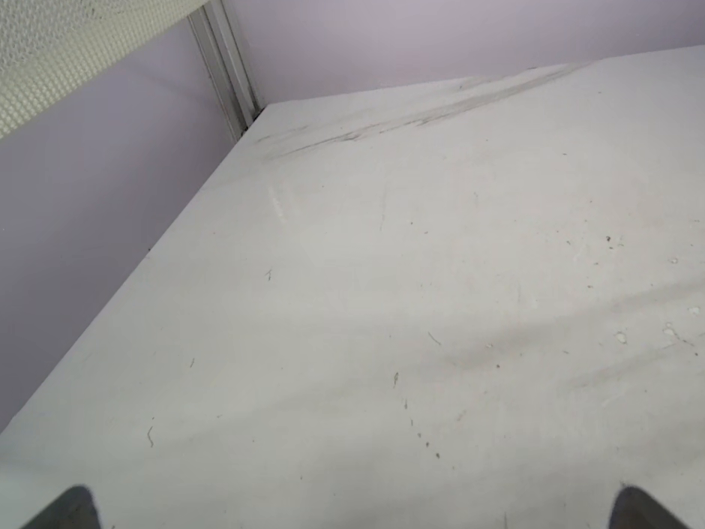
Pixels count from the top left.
Question: camera to the spot at (127, 368) distance pls
(in mm) Number only.
Answer: 283

Question: is the spot at (601, 309) further away than 300 mm from cam
Answer: no

Question: Along the viewing direction, how far away is the spot at (661, 512)? (in mm) Number only.
Answer: 86

Question: i need the depth for the spot at (244, 372)
(in mm) Number only.
Answer: 257

Question: Could you check which is nearer to the camera, the spot at (536, 88) or the spot at (275, 413)?
Answer: spot at (275, 413)

Question: Please tell me the depth of the spot at (230, 272) as seen from the camera. (in mm) Number only.
Answer: 323

